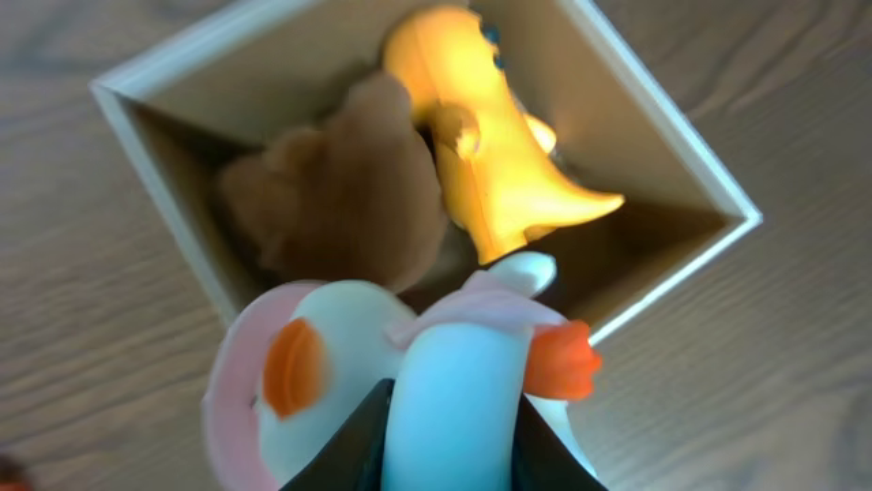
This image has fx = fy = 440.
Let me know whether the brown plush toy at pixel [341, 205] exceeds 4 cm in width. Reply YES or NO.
YES

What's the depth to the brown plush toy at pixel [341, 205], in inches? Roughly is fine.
7 in

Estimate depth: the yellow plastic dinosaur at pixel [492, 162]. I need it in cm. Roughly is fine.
21 cm

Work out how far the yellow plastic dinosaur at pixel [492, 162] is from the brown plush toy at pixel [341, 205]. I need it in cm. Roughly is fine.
7 cm

